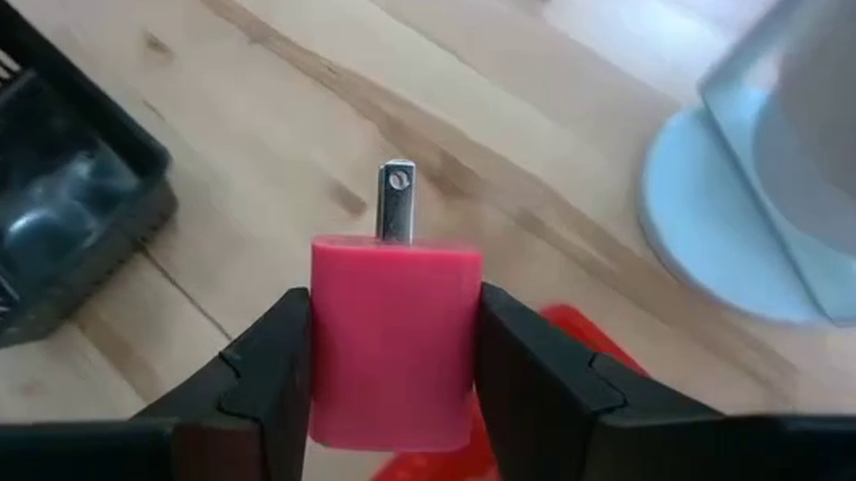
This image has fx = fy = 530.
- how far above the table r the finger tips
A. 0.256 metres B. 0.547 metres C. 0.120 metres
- C. 0.120 metres
